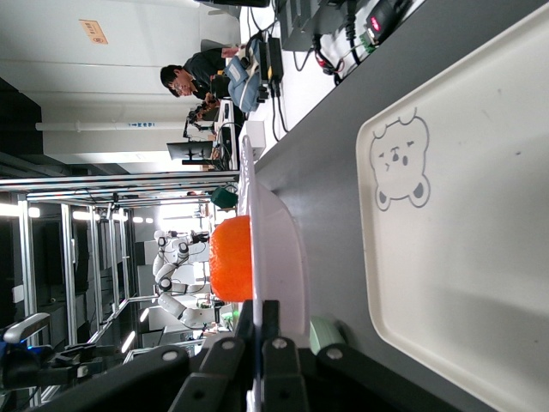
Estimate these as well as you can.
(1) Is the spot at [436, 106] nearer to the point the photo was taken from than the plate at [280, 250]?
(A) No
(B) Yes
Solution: A
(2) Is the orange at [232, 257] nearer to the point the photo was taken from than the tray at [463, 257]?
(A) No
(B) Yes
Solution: B
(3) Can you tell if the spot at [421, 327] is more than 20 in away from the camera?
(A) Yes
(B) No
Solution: B
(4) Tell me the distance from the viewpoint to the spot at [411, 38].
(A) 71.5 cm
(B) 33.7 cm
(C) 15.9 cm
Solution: B
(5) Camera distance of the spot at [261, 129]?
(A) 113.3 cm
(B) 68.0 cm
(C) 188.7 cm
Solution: A
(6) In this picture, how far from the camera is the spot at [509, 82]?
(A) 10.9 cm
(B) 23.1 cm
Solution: B
